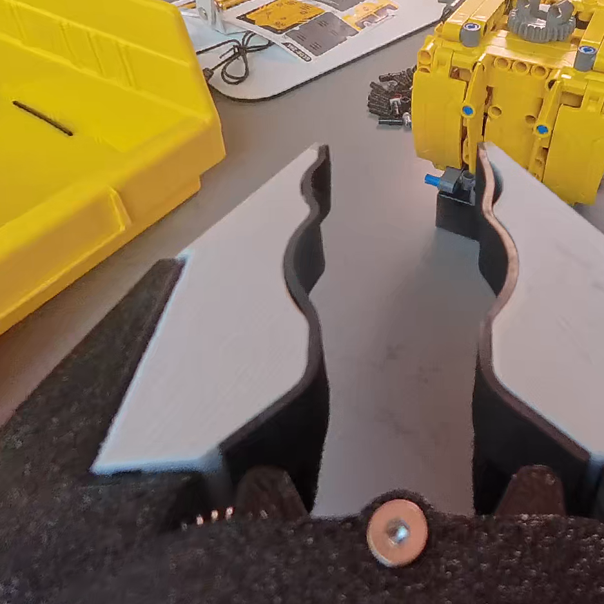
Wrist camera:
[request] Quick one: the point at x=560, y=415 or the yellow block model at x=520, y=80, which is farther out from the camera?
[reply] the yellow block model at x=520, y=80
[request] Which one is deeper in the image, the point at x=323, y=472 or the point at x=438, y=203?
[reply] the point at x=438, y=203
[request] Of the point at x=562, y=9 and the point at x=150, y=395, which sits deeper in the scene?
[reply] the point at x=562, y=9
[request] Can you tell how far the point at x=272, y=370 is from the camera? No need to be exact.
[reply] about 8 centimetres
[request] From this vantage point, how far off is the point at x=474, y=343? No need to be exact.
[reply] about 22 centimetres
